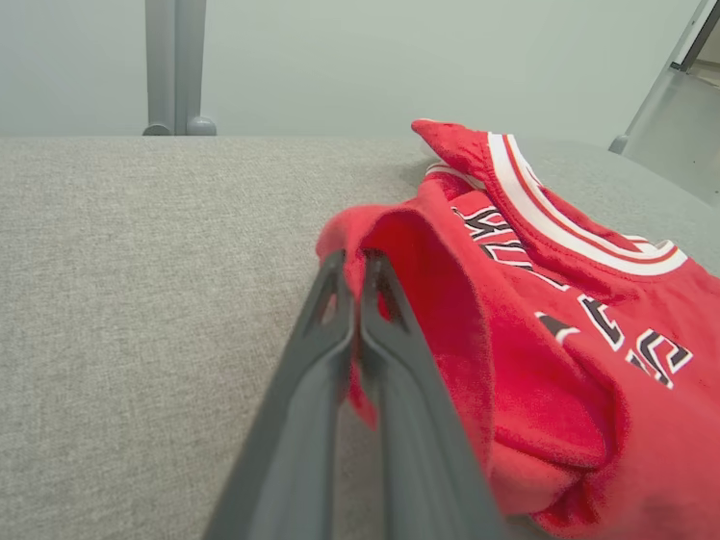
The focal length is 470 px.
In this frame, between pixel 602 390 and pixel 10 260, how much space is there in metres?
0.24

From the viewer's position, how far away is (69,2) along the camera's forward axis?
1.550 ft

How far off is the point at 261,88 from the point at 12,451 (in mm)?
608

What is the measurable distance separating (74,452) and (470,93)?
0.82m

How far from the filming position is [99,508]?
138 millimetres

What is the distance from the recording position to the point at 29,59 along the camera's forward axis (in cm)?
49.1

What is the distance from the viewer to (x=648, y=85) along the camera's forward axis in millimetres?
1012

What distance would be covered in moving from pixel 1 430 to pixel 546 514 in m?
0.18

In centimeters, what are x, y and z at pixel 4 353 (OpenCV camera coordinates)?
(-12.9, 3.1, 16.4)

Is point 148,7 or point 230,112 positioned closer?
point 148,7

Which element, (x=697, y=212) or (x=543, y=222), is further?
(x=697, y=212)

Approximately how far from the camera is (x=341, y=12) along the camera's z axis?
0.63 meters

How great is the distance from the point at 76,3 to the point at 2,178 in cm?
35.4

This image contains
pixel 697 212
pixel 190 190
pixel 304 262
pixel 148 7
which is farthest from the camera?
pixel 148 7

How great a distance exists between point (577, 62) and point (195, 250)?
908 millimetres

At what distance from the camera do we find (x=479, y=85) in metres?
0.82

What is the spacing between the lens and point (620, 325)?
0.762 feet

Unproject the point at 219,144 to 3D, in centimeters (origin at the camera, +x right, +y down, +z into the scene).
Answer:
(-10.7, -9.6, 35.1)

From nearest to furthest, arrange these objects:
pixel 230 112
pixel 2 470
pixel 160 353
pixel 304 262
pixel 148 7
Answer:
pixel 2 470 < pixel 160 353 < pixel 304 262 < pixel 148 7 < pixel 230 112

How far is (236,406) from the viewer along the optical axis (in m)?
0.17

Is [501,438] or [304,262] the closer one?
[501,438]

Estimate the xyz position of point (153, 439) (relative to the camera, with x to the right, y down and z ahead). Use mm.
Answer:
(-69, 57, 156)

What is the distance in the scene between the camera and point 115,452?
0.15 metres
